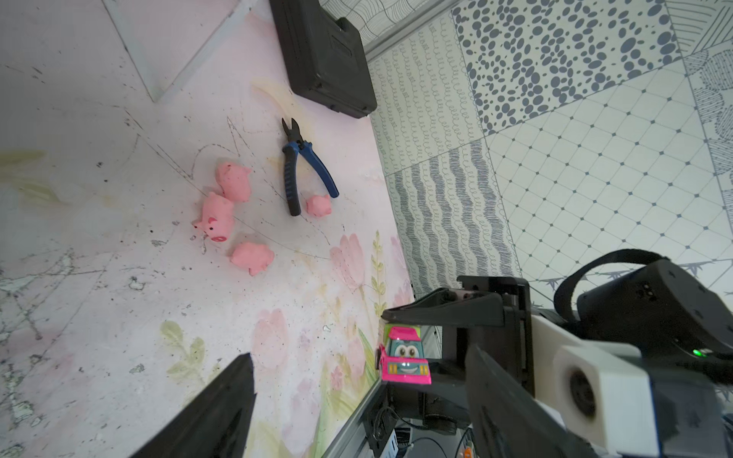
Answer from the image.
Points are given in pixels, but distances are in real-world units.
Now find how far the spot at (562, 357) is from the spot at (143, 265).
31.4 cm

Now find how far the spot at (272, 419) is from the spot at (620, 53).
84.0 cm

Now find how far the spot at (211, 371) is from the spot at (530, 407).
28.6 cm

What's the depth of the spot at (272, 419) in this frame?
29.7 cm

how much further is the spot at (620, 53) than the spot at (286, 189) from the cam
12.5 cm

I want to know how far the spot at (143, 265) is from the camera.
22.9 cm

depth from camera for the spot at (530, 407)
6.8 cm

